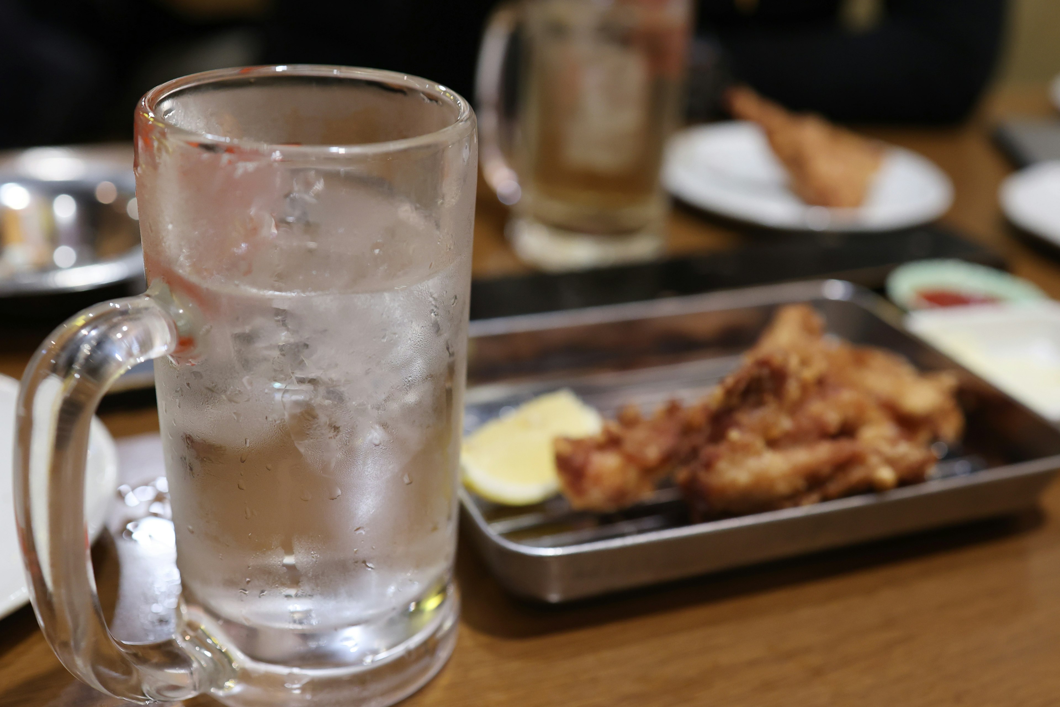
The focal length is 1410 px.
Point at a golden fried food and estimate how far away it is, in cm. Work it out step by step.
Pixel: (775, 429)
Endpoints: (562, 474), (953, 394)
Size in the image = sqrt((953 - 562)**2 + (474 - 394)**2) = 399 px
True size ~ 11.9 cm
Distance from the camera = focal length * true size / size in the image = 1410 * 11.9 / 399 = 42.1 cm
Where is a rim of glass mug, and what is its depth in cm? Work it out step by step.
Pixel: (324, 73)
Endpoints: (140, 105), (474, 115)
Size in the image = sqrt((474 - 140)**2 + (115 - 105)**2) = 334 px
True size ~ 8.0 cm
Distance from the camera = focal length * true size / size in the image = 1410 * 8.0 / 334 = 33.8 cm
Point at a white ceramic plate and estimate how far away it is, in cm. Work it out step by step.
Pixel: (766, 195)
Endpoints: (665, 165), (949, 206)
Size in the image = sqrt((949 - 665)**2 + (206 - 165)**2) = 287 px
True size ~ 14.9 cm
Distance from the camera = focal length * true size / size in the image = 1410 * 14.9 / 287 = 73.2 cm
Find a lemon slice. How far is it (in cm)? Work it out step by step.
Pixel: (525, 448)
Endpoints: (471, 489), (584, 403)
Size in the image = sqrt((584 - 471)**2 + (489 - 403)**2) = 142 px
True size ~ 4.4 cm
Distance from the camera = focal length * true size / size in the image = 1410 * 4.4 / 142 = 43.7 cm
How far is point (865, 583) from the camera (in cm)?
41.5
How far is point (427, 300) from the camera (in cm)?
34.0
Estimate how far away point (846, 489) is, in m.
0.417
